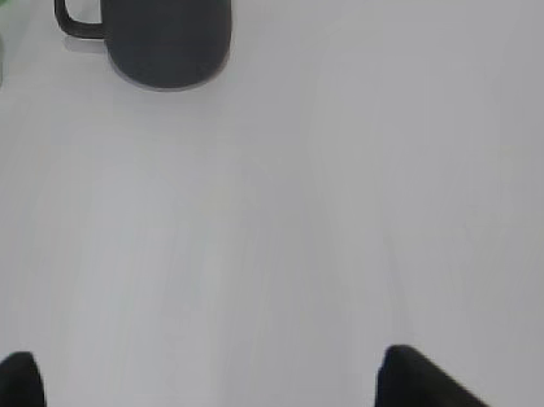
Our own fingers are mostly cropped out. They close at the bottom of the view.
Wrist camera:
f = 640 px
The TCP must translate sideways to align with the handle, by 3 inches left.
From the look of it, the handle is 17 inches from the camera.
